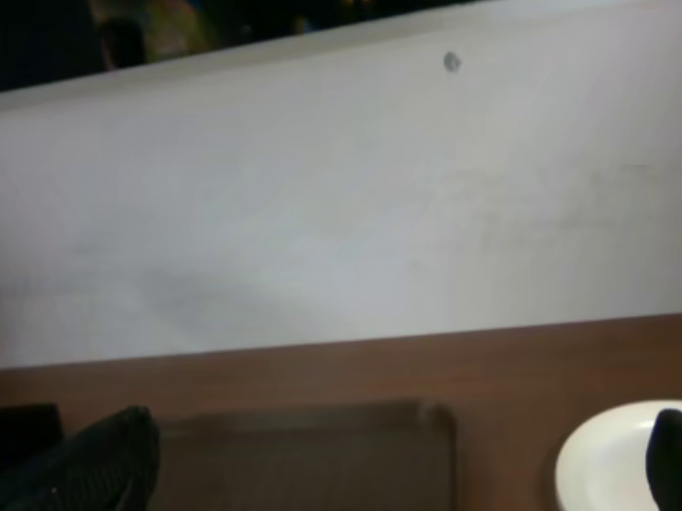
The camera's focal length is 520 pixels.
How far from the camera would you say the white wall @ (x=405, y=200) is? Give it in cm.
61.9 cm
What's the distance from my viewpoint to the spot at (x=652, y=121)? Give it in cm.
52.3 cm
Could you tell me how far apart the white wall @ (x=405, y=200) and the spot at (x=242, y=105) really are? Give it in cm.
22.5 cm
